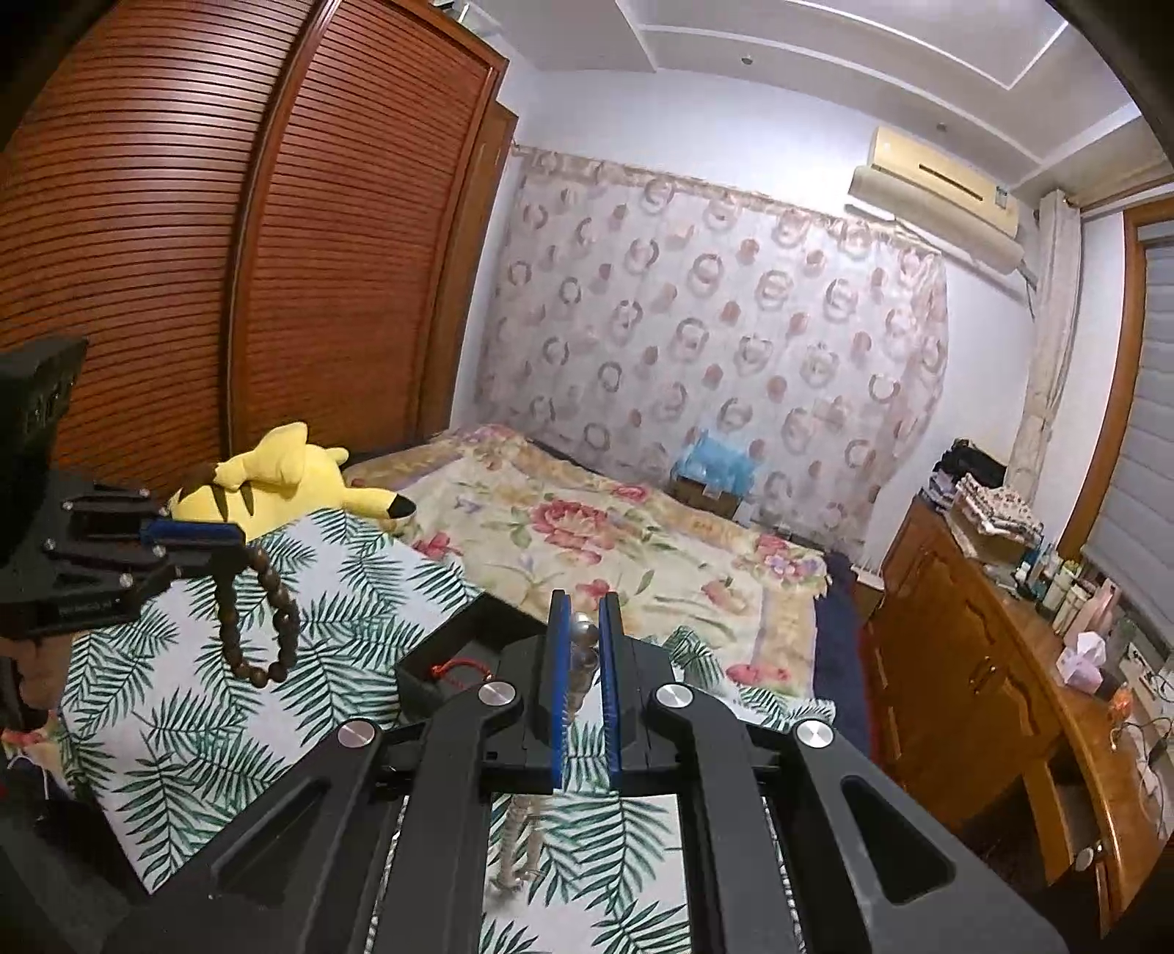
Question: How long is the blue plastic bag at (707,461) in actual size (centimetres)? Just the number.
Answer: 35.5

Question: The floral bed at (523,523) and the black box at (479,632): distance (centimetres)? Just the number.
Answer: 80.5

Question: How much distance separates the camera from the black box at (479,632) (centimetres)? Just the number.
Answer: 42.6

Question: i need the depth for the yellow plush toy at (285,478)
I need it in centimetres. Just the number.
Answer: 71.1

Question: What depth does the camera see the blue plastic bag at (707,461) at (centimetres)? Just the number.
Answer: 206.8

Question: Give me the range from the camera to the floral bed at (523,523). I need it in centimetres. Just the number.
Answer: 122.6

